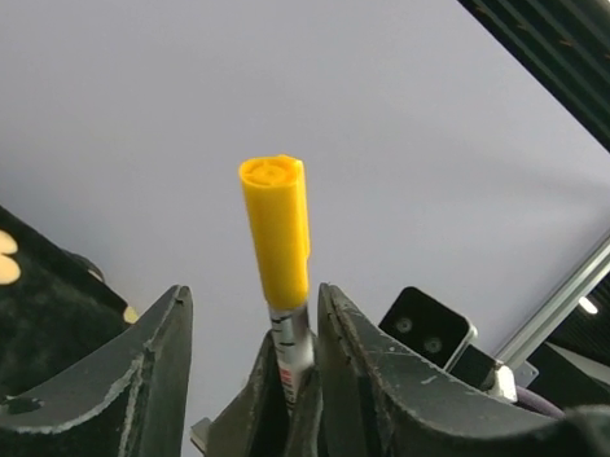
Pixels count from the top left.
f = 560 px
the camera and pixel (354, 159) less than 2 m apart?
yes
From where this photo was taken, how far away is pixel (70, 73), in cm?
79.9 cm
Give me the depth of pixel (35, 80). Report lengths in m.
0.794 m
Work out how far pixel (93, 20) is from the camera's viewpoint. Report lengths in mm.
800 mm
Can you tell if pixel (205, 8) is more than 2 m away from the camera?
no
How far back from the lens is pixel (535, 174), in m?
0.873 m
